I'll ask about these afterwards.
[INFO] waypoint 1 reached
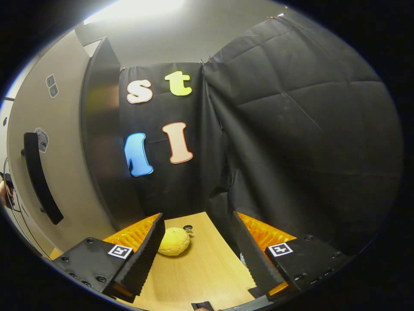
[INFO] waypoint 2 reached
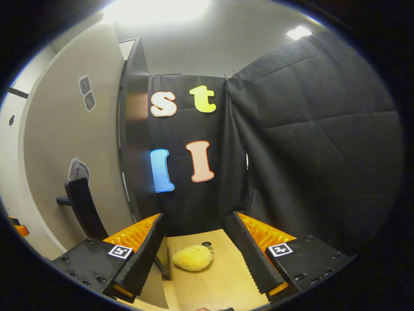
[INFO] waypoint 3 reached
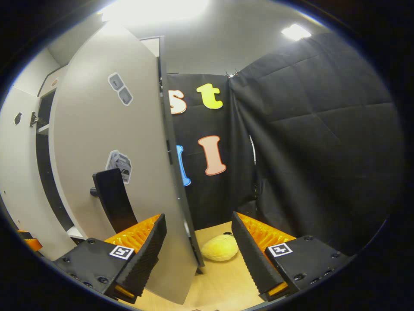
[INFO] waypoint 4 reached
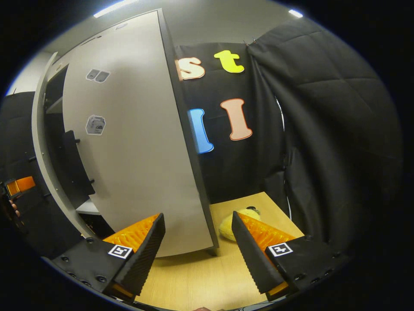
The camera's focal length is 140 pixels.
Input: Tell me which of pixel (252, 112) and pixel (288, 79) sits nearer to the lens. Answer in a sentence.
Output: I'd say pixel (288, 79).
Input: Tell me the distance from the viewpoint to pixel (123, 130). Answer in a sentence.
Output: It's about 20.9 centimeters away.
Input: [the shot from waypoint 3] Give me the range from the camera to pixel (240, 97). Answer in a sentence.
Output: It's 100.6 centimeters away.
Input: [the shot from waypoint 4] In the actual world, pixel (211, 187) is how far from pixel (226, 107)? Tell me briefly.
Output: About 61.1 centimeters, straight-line.
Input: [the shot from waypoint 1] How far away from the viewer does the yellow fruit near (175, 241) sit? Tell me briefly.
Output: Close to 44.3 centimeters.
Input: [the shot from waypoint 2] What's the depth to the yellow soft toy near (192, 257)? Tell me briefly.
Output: Depth: 41.9 centimeters.
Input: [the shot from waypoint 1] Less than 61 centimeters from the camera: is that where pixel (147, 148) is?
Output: no
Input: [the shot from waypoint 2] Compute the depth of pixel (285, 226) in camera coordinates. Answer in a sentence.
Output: I'd say 58.5 centimeters.
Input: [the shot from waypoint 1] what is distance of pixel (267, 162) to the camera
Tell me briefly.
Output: Around 64.3 centimeters.
